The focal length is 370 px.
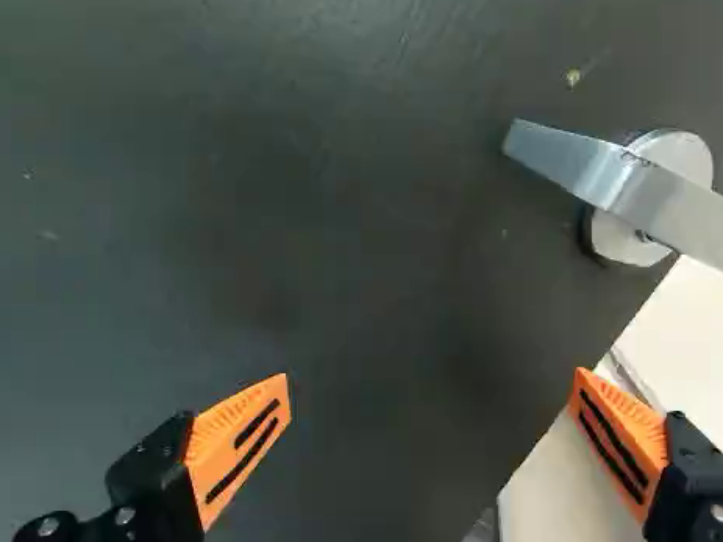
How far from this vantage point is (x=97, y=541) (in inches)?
4.29

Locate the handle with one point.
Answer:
(647,199)

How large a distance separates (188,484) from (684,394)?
0.81m

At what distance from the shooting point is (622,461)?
0.12 meters

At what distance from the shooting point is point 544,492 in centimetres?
99.8

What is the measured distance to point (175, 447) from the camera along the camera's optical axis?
5.04 inches

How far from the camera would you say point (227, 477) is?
139 millimetres

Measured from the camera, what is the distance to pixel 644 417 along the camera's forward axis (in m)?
0.12

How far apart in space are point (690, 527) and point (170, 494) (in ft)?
0.48

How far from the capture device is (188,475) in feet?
0.39

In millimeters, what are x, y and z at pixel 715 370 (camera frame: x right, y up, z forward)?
(610, -171, 537)

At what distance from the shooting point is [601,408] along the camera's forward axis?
0.443 ft

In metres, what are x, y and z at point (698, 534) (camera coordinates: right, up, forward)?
(0.088, -0.070, 0.079)
